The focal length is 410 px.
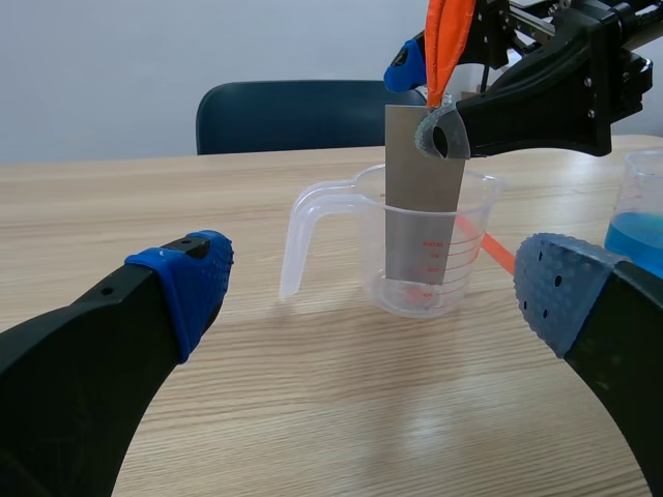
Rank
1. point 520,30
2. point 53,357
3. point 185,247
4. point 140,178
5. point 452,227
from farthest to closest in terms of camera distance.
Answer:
point 140,178, point 520,30, point 452,227, point 185,247, point 53,357

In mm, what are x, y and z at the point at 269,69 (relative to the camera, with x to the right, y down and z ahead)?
(-193, -553, 1203)

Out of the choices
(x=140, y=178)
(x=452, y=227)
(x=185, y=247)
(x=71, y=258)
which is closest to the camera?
(x=185, y=247)

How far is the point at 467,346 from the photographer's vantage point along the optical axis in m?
0.258

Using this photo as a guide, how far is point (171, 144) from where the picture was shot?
1037mm

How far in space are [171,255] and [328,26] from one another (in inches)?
56.27

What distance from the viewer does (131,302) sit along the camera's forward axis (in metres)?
0.082

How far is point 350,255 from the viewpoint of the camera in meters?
0.353

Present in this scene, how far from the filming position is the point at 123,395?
81mm

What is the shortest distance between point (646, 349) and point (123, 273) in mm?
107

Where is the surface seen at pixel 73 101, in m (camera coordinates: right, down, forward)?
(-0.542, -0.319, 0.834)

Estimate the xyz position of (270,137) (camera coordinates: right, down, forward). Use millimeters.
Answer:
(-116, -215, 737)

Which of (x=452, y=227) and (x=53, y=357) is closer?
(x=53, y=357)

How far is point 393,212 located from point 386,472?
0.431 ft

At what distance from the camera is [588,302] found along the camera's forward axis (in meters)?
0.088

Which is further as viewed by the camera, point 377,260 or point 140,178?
point 140,178

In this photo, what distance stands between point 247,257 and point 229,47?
941 millimetres

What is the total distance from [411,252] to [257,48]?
110.9 cm

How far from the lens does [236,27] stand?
3.515 feet

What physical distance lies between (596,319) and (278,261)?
276mm

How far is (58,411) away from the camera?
0.065m

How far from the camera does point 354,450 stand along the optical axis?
19.4 cm

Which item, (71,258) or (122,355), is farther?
(71,258)
